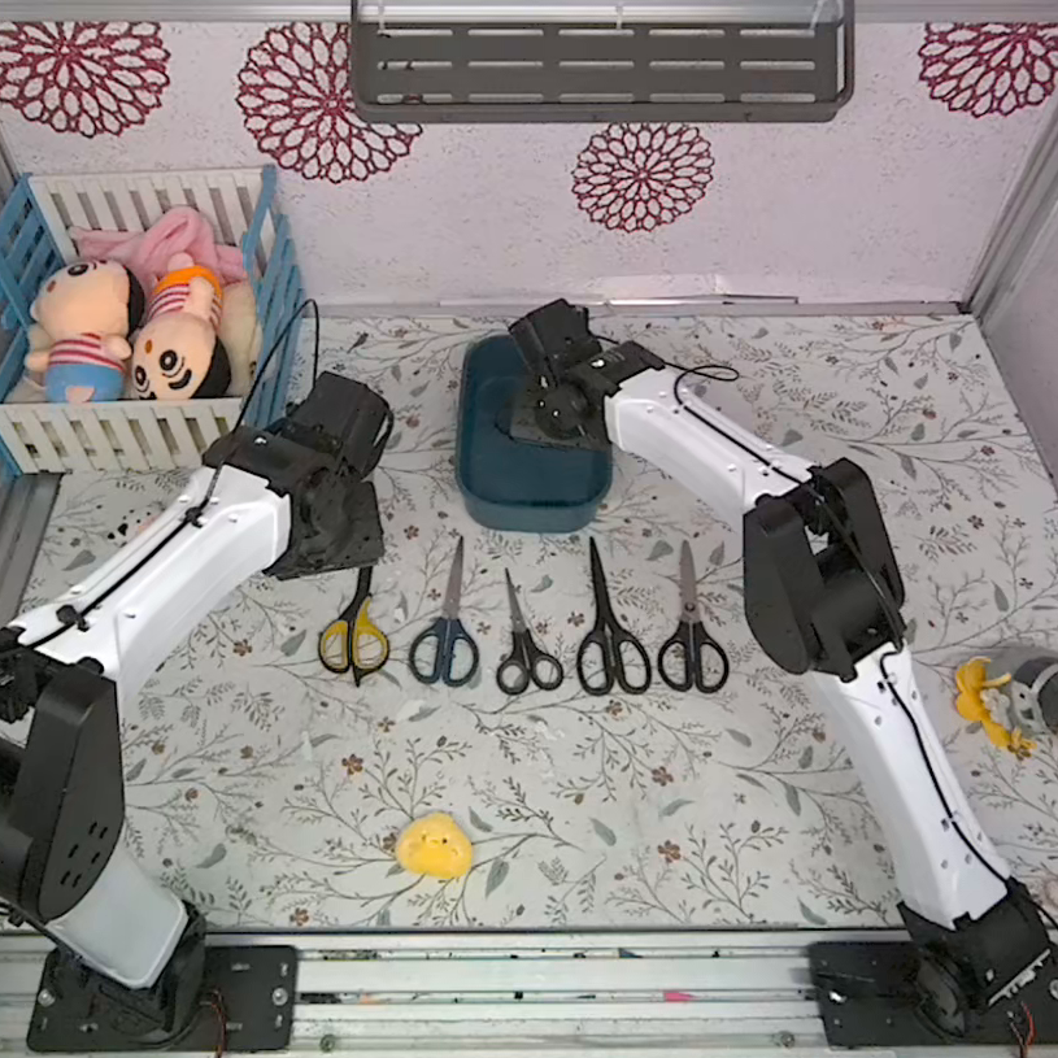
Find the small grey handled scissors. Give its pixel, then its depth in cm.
(547, 671), 93.2 cm
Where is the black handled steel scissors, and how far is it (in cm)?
(691, 656), 93.6 cm
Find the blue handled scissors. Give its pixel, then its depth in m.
(445, 651), 0.948 m
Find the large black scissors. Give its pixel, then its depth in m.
(613, 658), 0.935 m
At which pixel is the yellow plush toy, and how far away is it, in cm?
(431, 844), 80.9 cm
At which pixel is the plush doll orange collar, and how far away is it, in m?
(175, 353), 1.004 m
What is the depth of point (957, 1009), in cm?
66.5
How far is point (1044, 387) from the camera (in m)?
1.156
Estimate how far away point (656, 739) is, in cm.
89.3
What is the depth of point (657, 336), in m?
1.227
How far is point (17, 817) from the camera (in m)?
0.445
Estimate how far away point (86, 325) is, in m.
1.044
